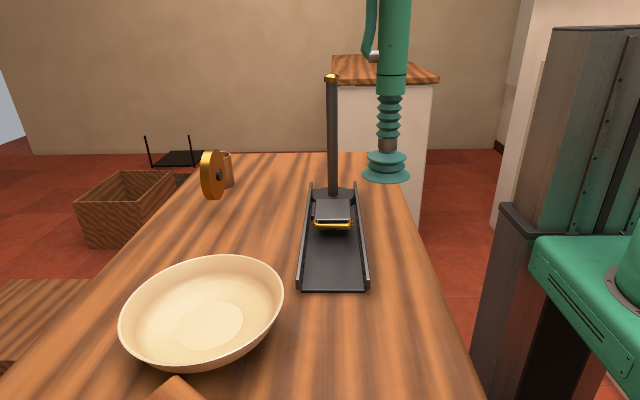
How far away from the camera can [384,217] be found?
84.9 cm

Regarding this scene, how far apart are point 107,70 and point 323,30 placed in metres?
2.338

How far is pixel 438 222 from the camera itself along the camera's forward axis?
2619mm

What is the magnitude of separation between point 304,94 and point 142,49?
173.7cm

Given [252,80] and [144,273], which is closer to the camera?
[144,273]

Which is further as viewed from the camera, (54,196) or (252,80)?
(252,80)

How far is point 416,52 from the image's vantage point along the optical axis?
368.5 cm

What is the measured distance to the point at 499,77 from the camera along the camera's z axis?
3764mm

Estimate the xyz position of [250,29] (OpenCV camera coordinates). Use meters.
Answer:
(-0.700, -1.717, 3.643)

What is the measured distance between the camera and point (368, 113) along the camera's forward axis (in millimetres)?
1962

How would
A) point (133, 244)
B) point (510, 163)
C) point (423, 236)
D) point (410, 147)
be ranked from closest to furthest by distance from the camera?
point (133, 244)
point (410, 147)
point (510, 163)
point (423, 236)

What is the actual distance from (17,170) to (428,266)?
15.356ft

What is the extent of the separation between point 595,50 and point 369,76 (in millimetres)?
1451

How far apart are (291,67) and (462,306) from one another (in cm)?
292.6

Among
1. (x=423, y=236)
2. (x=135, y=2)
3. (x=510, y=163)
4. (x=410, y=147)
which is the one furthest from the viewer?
(x=135, y=2)

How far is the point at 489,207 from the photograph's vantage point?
280.8 centimetres

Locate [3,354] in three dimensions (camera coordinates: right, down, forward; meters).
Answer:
(-1.043, 0.509, 1.192)

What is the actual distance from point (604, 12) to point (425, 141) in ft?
2.952

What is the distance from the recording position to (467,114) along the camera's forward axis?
12.928 feet

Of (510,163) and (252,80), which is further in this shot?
(252,80)

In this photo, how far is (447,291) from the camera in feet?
6.393

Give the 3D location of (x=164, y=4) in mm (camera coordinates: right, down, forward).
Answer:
(-1535, -1930, 3570)

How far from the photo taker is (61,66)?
386.0 cm
